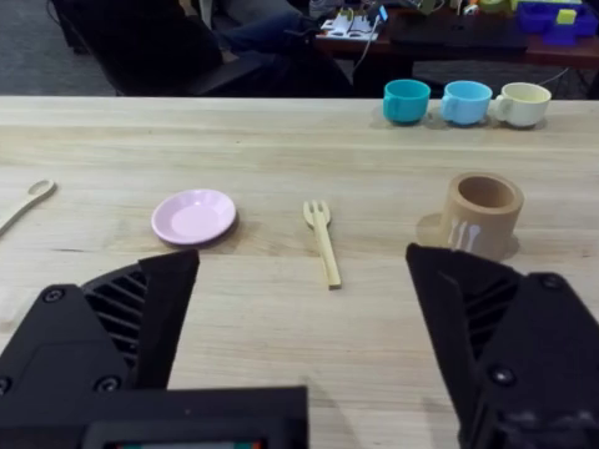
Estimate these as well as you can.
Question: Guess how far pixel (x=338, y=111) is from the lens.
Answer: About 60.7 centimeters from the camera.

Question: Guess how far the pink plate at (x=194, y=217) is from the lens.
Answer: About 44.0 centimeters from the camera.

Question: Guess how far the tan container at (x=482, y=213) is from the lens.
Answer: About 35.6 centimeters from the camera.

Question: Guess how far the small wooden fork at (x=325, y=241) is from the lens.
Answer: About 41.0 centimeters from the camera.

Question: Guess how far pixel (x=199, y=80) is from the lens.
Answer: About 122.2 centimeters from the camera.

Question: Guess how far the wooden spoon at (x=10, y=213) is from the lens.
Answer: About 45.0 centimeters from the camera.

